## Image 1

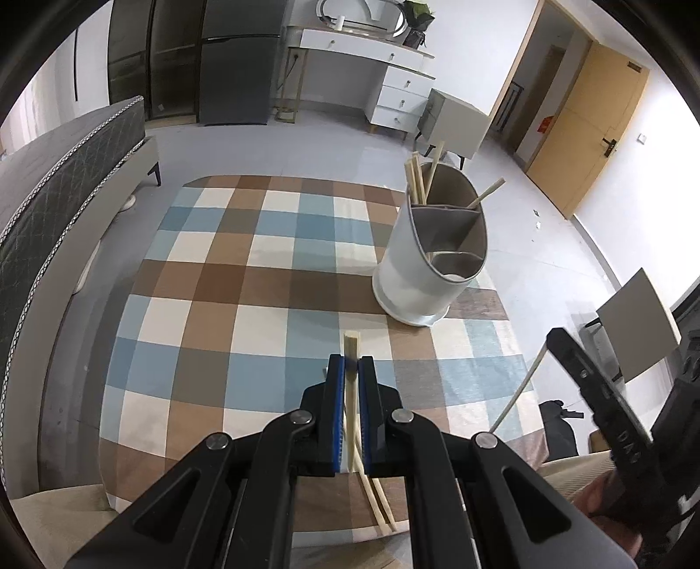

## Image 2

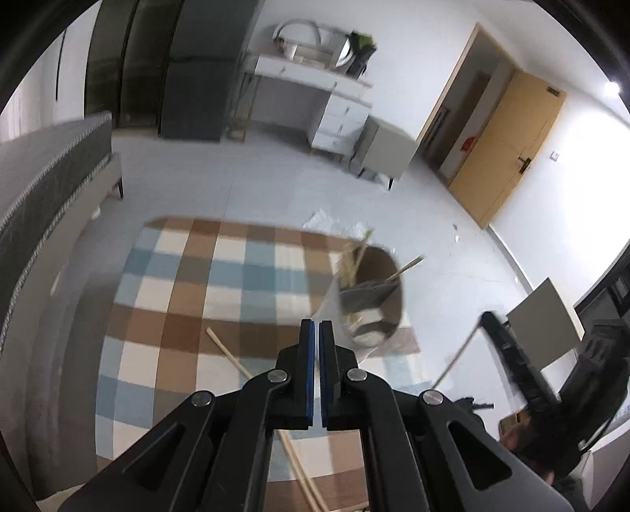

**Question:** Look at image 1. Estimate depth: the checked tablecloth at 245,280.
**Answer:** 13.0 inches

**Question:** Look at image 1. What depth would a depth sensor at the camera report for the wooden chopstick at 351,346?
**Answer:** 4.9 inches

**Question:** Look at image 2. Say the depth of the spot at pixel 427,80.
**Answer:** 63.1 inches

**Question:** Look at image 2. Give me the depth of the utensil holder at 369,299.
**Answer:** 13.1 inches

